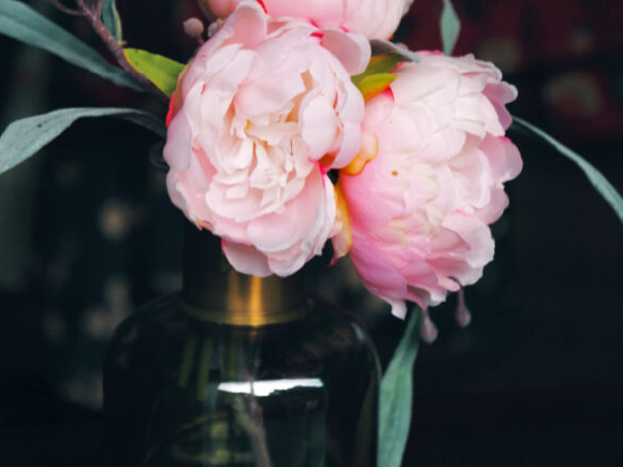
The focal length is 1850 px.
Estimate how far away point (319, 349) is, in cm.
76.4
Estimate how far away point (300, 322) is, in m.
0.77
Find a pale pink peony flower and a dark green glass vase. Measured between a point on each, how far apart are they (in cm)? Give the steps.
Pale pink peony flower: at (265, 137), depth ≈ 70.0 cm
Dark green glass vase: at (237, 453), depth ≈ 74.4 cm
Offset in the image plane ≈ 12.9 cm
Depth offset = 74.4 − 70.0 = 4.4 cm
Straight-line distance = √(offset in the image plane² + depth offset²) = √(12.9² + 4.4²) = 13.6 cm
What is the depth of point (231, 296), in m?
0.76
